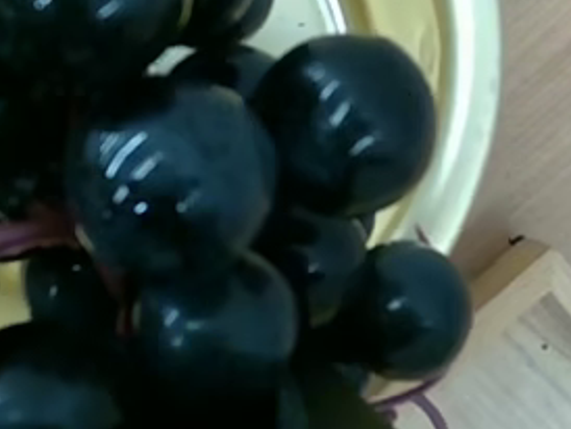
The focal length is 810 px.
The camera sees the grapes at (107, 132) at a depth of 0.080 metres.
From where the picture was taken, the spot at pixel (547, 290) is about 0.209 metres away.
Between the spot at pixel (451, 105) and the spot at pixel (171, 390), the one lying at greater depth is the spot at pixel (451, 105).
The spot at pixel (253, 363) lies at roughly 0.092 metres from the camera.
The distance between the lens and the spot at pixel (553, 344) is 0.225 metres.
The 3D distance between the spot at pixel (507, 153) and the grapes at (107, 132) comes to 0.171 metres.
